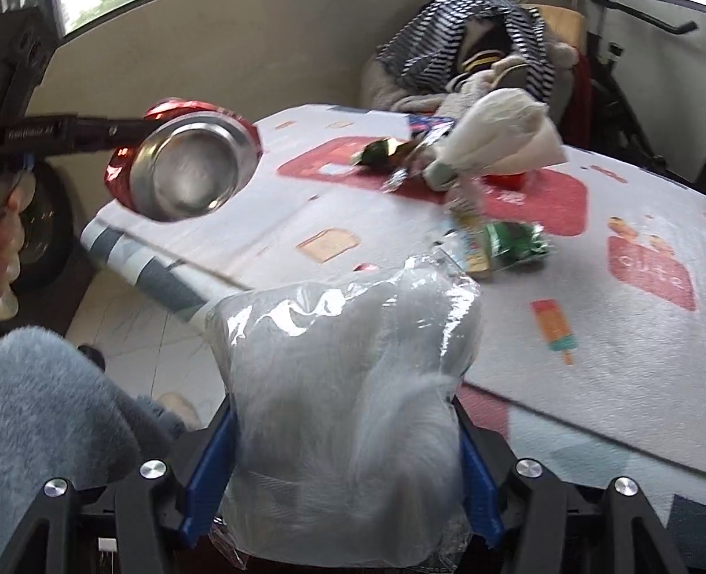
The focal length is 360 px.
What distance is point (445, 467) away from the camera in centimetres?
8.4

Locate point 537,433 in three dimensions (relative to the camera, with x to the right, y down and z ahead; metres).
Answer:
(0.094, 0.072, 0.151)

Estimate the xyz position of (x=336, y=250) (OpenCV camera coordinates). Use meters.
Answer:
(-0.013, -0.029, 0.287)

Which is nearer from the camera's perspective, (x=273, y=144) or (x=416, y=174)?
(x=416, y=174)

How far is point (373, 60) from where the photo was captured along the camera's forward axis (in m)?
0.975

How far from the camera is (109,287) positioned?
1.203 meters

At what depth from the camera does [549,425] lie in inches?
6.01

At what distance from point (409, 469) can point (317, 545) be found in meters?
0.037

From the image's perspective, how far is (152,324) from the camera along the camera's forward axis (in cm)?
100.3

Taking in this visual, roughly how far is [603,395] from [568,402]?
0.025m

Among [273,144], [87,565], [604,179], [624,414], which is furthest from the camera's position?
[273,144]

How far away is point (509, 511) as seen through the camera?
62 mm

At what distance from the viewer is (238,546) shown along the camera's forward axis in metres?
0.090

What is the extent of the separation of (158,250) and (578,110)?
103.6 cm

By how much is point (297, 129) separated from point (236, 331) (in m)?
0.588

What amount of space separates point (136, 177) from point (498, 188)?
1.114ft

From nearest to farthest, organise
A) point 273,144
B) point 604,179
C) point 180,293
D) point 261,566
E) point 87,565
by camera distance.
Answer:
1. point 87,565
2. point 180,293
3. point 261,566
4. point 604,179
5. point 273,144

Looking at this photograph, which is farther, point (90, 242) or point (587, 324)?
point (90, 242)

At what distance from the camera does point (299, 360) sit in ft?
0.342

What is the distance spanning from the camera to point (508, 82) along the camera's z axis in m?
0.633

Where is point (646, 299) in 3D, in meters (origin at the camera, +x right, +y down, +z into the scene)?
(0.225, 0.005, 0.205)

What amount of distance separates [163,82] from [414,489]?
1.337m
